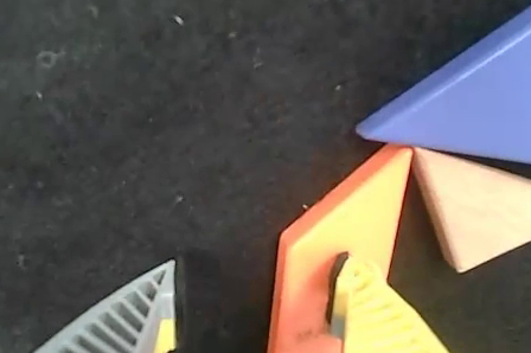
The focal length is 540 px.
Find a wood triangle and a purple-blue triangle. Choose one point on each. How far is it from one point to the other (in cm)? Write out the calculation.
Wood triangle: at (488, 211), depth ≈ 12.0 cm
Purple-blue triangle: at (506, 98), depth ≈ 11.1 cm
Offset across the image ≈ 2.3 cm
Depth offset = 12.0 − 11.1 = 0.9 cm
Straight-line distance = √(offset across the image² + depth offset²) = √(2.3² + 0.9²) = 2.5 cm
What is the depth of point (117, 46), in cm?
10.7
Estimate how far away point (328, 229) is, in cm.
11.8
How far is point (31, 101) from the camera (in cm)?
10.9
